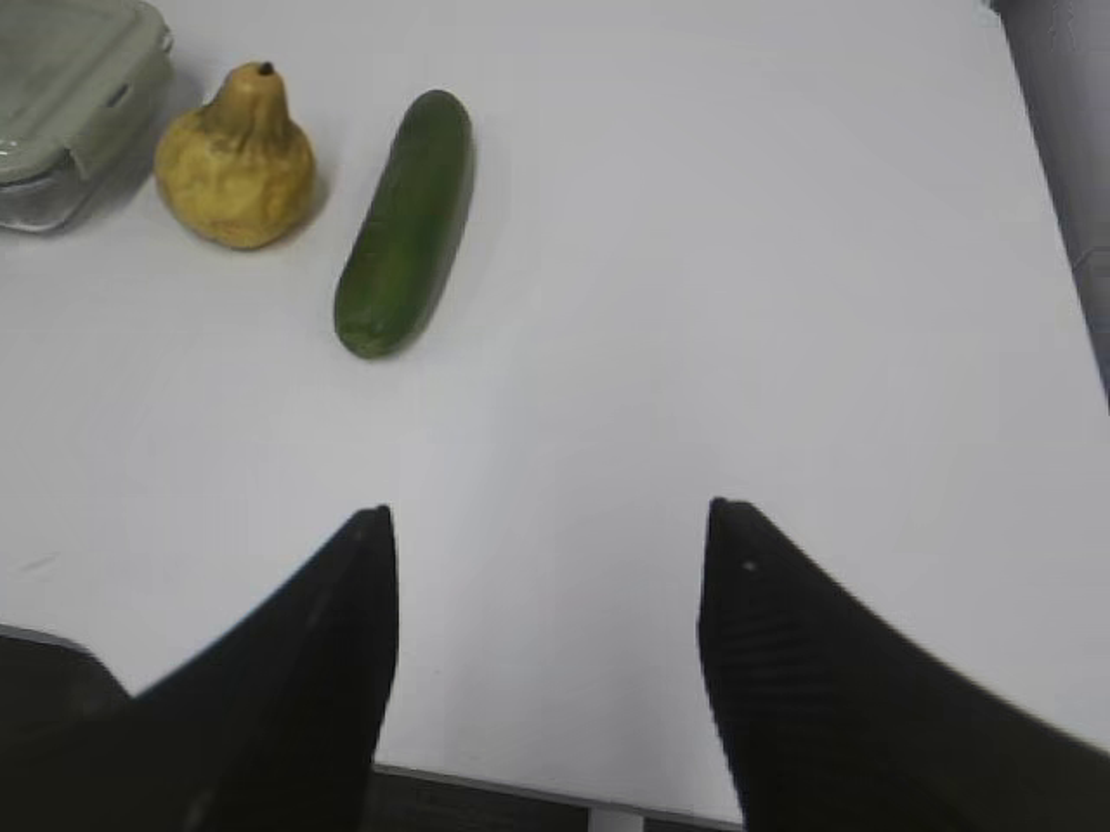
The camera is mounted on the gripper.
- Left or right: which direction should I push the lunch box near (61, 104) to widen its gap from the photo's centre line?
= left
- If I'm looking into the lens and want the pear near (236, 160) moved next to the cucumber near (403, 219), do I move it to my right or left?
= left
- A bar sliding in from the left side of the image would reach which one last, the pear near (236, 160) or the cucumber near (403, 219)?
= the cucumber
